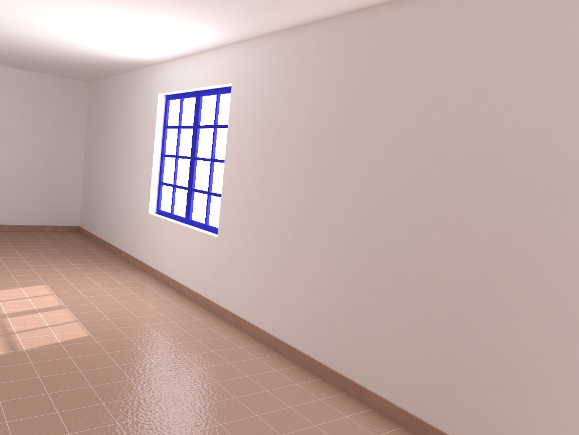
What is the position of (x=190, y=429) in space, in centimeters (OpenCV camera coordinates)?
(-52, 111, 264)

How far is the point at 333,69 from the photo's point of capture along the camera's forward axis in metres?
3.50

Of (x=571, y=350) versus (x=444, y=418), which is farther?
(x=444, y=418)

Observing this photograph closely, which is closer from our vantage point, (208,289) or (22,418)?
(22,418)

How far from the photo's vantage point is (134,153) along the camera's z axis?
6.52m

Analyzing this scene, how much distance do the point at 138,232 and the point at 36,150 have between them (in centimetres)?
293

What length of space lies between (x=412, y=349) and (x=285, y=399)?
848 millimetres

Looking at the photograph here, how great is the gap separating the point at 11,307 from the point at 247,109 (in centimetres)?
263

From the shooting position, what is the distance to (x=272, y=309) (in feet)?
13.1

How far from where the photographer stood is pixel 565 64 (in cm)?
226

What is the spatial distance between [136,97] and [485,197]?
5.19m

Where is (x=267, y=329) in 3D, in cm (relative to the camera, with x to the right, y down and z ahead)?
(-18, 90, 404)

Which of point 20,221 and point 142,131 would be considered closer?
point 142,131

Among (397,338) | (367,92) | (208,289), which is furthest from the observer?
(208,289)

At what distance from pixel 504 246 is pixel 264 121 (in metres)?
2.31

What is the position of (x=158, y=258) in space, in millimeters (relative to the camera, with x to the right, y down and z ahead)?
(-1526, 476, 5820)

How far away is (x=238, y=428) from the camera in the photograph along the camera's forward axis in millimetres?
2698

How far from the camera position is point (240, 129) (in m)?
4.47

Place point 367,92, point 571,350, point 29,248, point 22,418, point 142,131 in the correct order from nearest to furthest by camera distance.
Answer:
point 571,350
point 22,418
point 367,92
point 142,131
point 29,248

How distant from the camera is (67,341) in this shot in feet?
12.0

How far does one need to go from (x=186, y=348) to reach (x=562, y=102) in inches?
115

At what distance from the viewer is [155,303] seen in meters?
4.82

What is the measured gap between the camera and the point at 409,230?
2.93m
